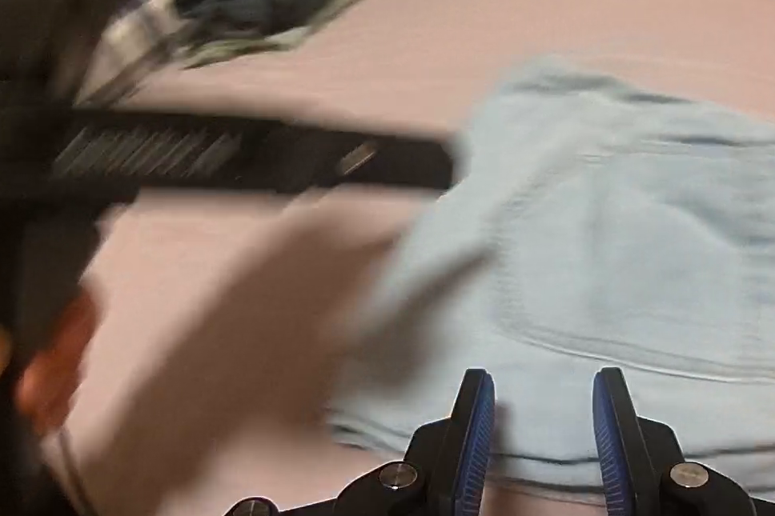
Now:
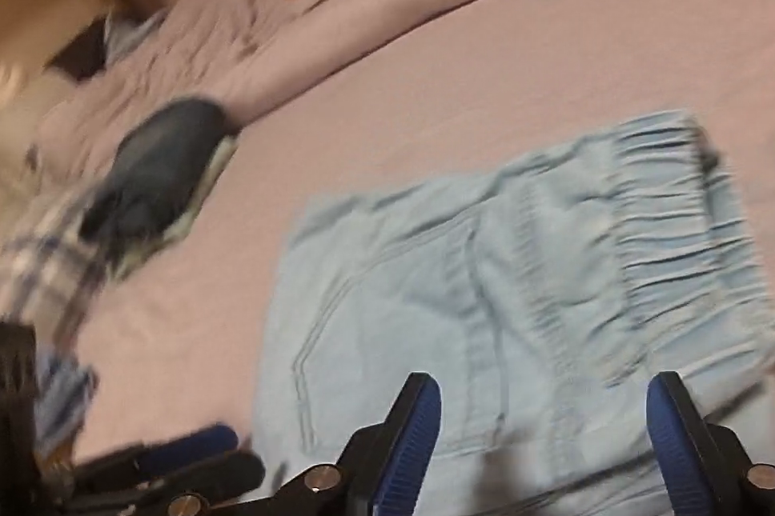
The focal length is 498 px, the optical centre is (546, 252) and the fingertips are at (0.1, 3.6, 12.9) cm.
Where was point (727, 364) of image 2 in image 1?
out of view
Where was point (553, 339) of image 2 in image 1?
out of view
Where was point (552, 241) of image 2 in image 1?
out of view
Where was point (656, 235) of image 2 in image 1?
out of view
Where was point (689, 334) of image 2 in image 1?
out of view
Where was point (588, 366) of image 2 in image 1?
out of view
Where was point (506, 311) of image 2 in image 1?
out of view
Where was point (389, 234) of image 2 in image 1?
[647, 130]
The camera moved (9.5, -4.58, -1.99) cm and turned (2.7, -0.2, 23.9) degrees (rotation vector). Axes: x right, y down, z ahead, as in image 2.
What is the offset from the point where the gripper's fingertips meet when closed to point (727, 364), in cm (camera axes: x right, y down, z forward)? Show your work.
Same point in image 1: out of view, so can't triangulate
Depth by eye: about 13.2 cm
Right of the camera: about 5.1 cm
Down from the camera: about 3.2 cm
Offset = (right, down, depth) - fingertips = (5.1, 3.2, 13.2) - (0.1, 3.6, 12.9) = (5.0, -0.4, 0.3) cm
Between the fingers? no
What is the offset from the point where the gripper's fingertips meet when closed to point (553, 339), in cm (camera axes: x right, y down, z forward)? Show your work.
Same point in image 1: out of view, so can't triangulate
Depth by eye: about 15.9 cm
Right of the camera = (x - centre x) * depth / focal length = (553 - 546) * 15.9 / 498 = 0.2 cm
Down from the camera = (y - centre y) * depth / focal length = (339 - 252) * 15.9 / 498 = 2.8 cm
Offset = (right, down, depth) - fingertips = (0.2, 2.8, 15.9) - (0.1, 3.6, 12.9) = (0.1, -0.8, 3.0) cm
Between the fingers? no
